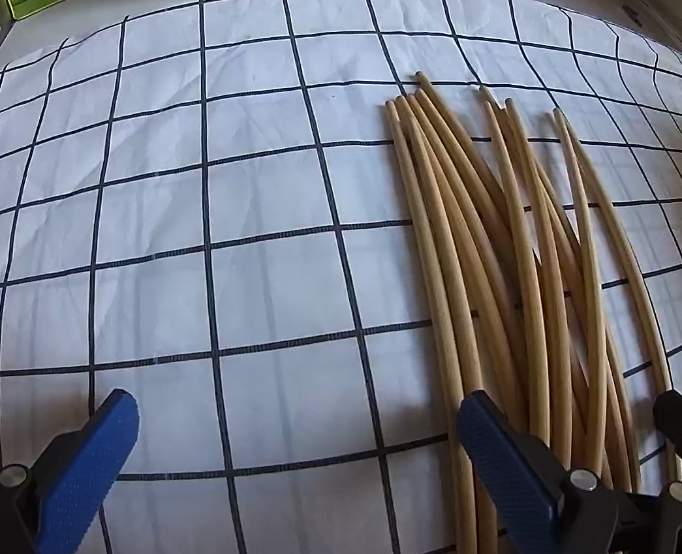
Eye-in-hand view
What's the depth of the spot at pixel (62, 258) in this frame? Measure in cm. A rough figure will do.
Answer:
It's about 13 centimeters away.
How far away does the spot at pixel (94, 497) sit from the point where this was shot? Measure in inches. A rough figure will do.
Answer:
Roughly 3 inches.
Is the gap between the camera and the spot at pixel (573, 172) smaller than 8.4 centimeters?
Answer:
Nope
